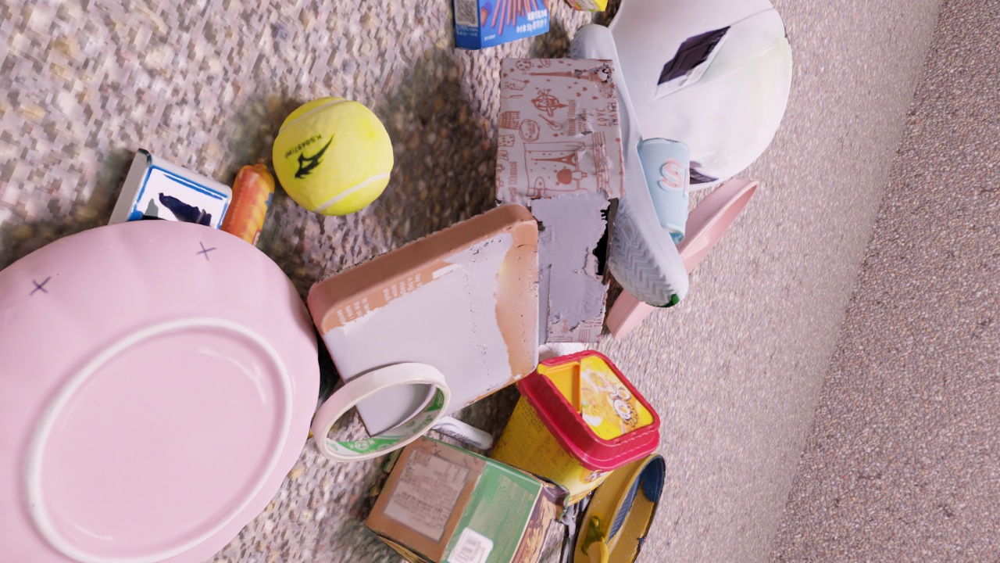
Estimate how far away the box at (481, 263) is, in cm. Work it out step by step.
Opposite edges: (618, 114), (361, 419)
Actual size ~ 26.5 cm
Size in the image = sqrt((618 - 361)**2 + (419 - 114)**2) = 399 px
Focal length ~ 720 px
Depth = focal length * actual size / size in the image = 720 * 26.5 / 399 = 47.8 cm
